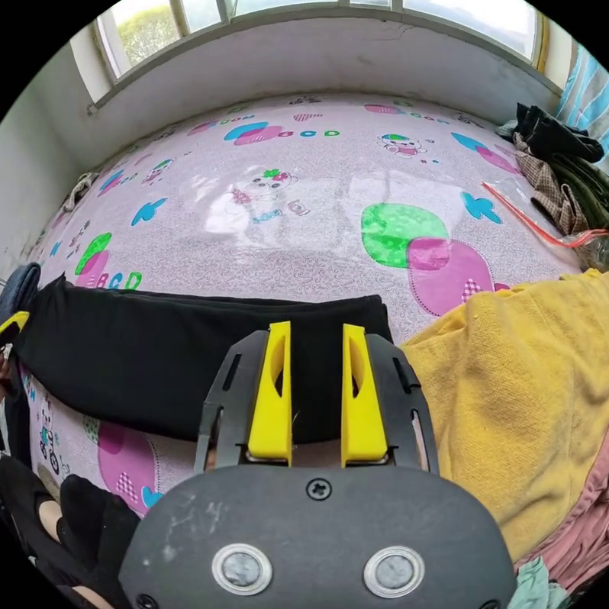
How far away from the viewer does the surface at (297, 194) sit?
81.5 centimetres.
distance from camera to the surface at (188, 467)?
38.9 centimetres.
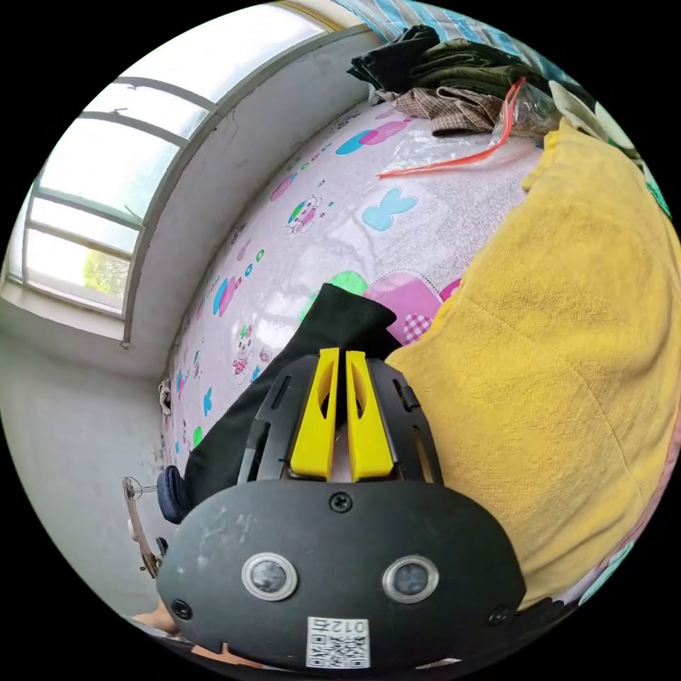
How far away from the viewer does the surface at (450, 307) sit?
44.2 centimetres.
